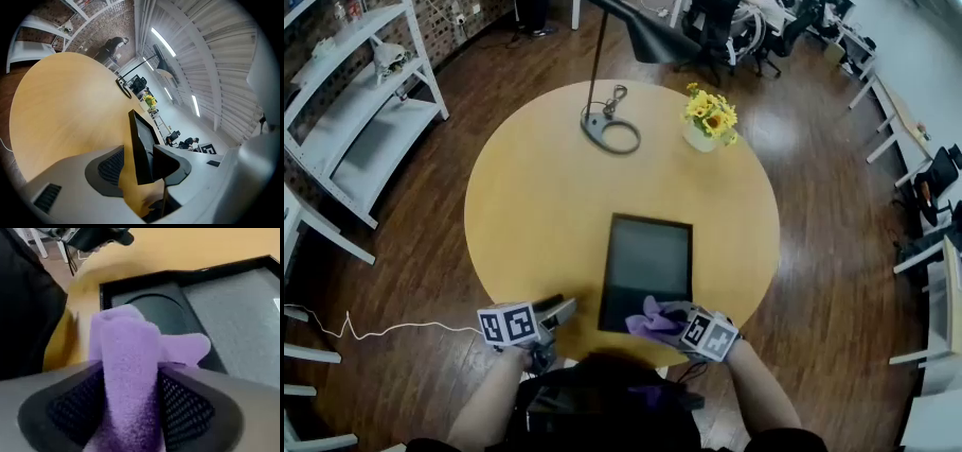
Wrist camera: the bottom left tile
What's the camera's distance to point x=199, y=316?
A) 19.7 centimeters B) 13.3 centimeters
A) 19.7 centimeters

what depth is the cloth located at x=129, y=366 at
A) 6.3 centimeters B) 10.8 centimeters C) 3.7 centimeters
B) 10.8 centimeters

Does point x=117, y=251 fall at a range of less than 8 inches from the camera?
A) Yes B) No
B) No

